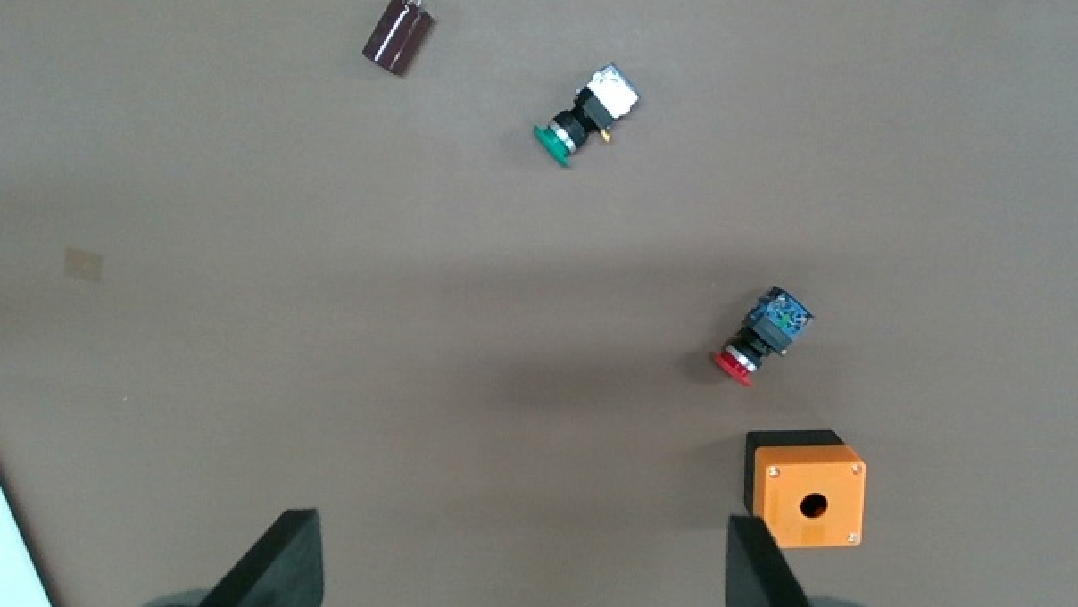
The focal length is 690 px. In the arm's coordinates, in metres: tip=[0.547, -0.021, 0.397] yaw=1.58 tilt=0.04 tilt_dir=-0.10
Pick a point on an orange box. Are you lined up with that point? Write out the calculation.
Orange box: at (804, 472)
Going straight down, the gripper lands at: (559, 272)
Error right in the image ≈ 0.185 m
Error up in the image ≈ -0.149 m
Image right, in the arm's axes = (cos(yaw), sin(yaw)) = (cos(1.58), sin(1.58)) = (-0.009, 1.000)
Image up, in the arm's axes = (-sin(yaw), cos(yaw)) = (-1.000, -0.009)
Move = error right × image right + error up × image up = 0.185 × (-0.009, 1.000) + (-0.149) × (-1.000, -0.009) = (0.147, 0.186) m
New position = tip + move = (0.547, -0.021) + (0.147, 0.186) = (0.694, 0.165) m
Distance to move = √(0.147² + 0.186²) = 0.237 m
Lined up (within 0.02 m)? 0.237 ≥ 0.02, so no
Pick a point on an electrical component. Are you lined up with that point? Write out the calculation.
Electrical component: at (609, 97)
Going straight down, the gripper lands at: (559, 272)
Error right in the image ≈ 0.039 m
Error up in the image ≈ 0.135 m
Image right, in the arm's axes = (cos(yaw), sin(yaw)) = (cos(1.58), sin(1.58)) = (-0.009, 1.000)
Image up, in the arm's axes = (-sin(yaw), cos(yaw)) = (-1.000, -0.009)
Move = error right × image right + error up × image up = 0.039 × (-0.009, 1.000) + 0.135 × (-1.000, -0.009) = (-0.135, 0.038) m
New position = tip + move = (0.547, -0.021) + (-0.135, 0.038) = (0.412, 0.017) m
Distance to move = √((-0.135)² + 0.038²) = 0.140 m
Lined up (within 0.02 m)? 0.140 ≥ 0.02, so no
